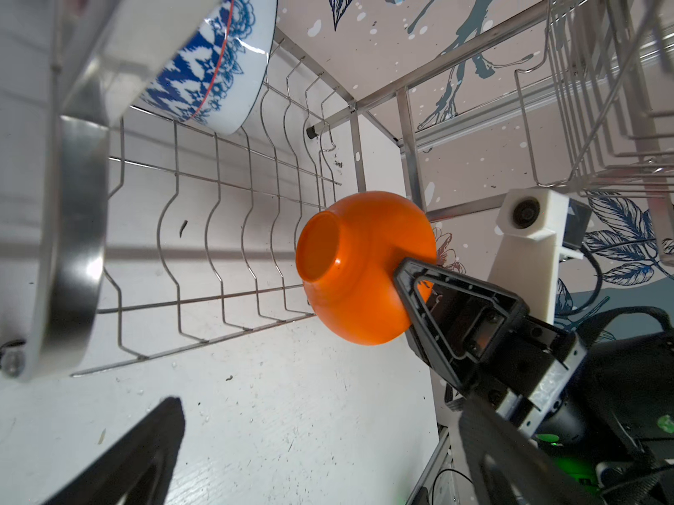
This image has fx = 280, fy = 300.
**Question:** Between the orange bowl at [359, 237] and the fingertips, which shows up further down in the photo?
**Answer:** the fingertips

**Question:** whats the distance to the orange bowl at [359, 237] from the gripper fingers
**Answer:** 0.102 m

